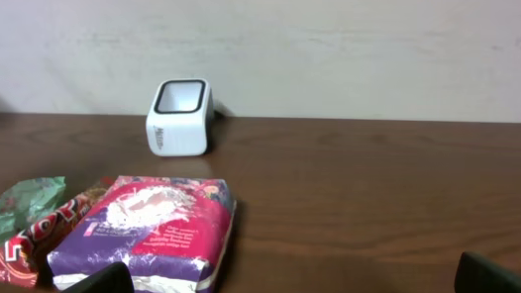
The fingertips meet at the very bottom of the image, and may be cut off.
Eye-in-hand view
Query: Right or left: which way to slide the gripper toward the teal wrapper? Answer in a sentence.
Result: Measured against the claw, the teal wrapper lies left.
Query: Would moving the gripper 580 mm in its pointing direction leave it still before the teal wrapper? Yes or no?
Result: no
